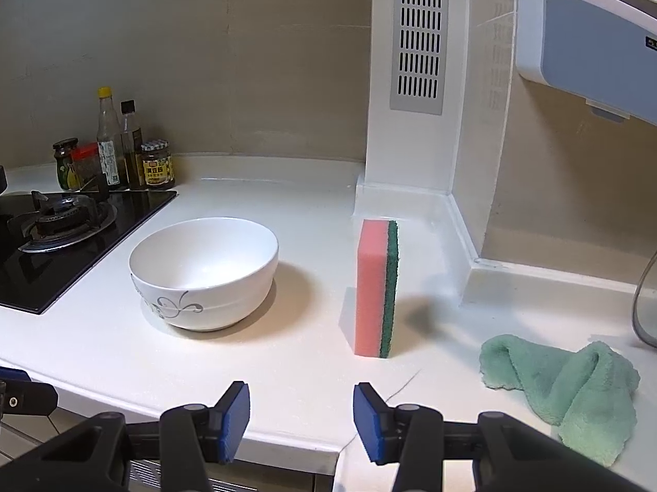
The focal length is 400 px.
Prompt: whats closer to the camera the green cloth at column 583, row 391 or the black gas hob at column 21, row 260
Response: The green cloth.

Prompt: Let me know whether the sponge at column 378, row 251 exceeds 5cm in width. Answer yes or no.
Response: No.

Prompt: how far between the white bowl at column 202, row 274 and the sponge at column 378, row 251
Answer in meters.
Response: 0.230m.

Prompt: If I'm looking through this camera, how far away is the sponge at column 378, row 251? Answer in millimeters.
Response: 311mm.

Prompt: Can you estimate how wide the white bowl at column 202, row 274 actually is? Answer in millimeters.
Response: 135mm.

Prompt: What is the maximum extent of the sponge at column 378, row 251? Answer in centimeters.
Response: 12.4cm.

